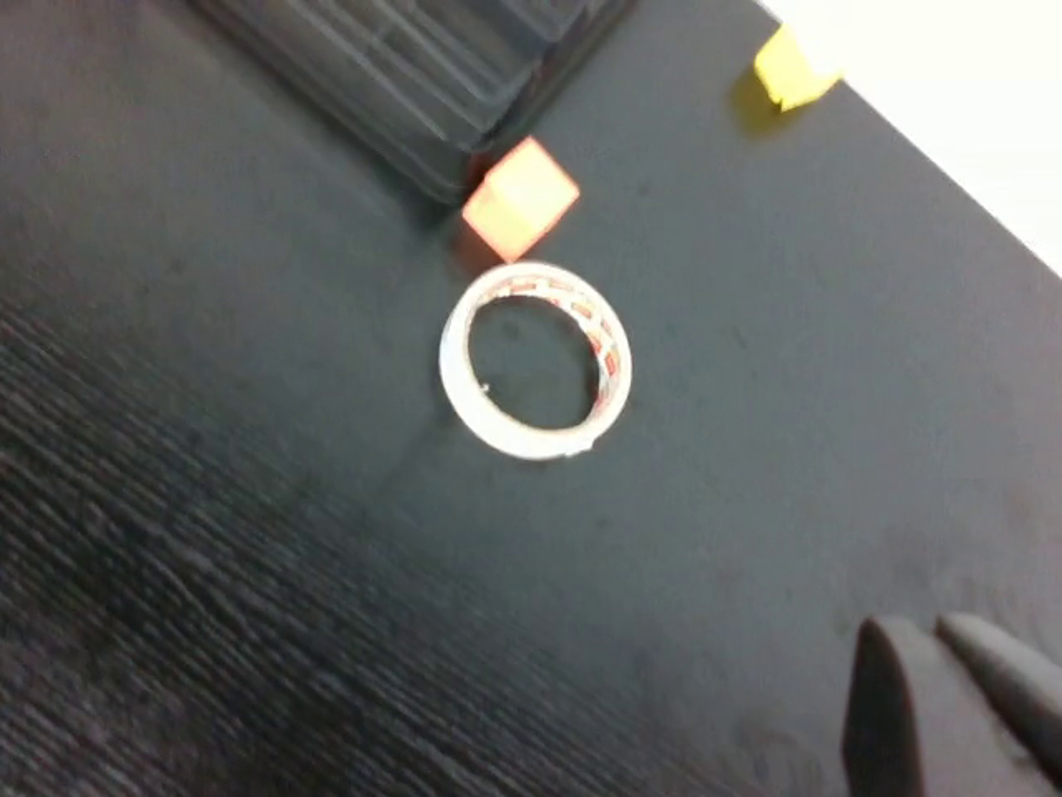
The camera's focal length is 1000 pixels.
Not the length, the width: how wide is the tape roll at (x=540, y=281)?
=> 9.4cm or so.
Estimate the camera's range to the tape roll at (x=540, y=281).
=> I'd estimate 50.0cm.
